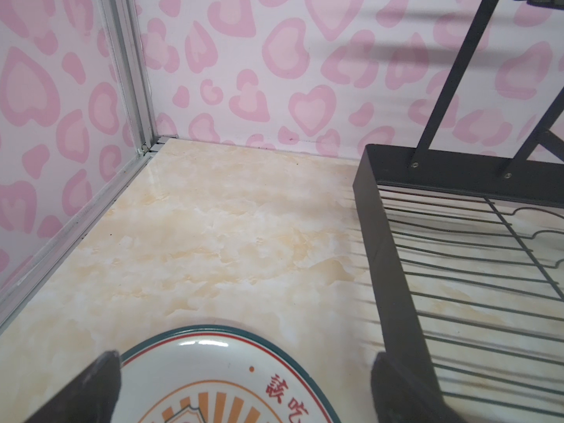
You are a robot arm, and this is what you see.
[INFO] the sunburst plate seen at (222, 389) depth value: 17.8 cm.
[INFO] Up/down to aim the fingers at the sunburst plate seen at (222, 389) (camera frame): Down.
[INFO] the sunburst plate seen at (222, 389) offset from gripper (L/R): Left: 1.4 cm.
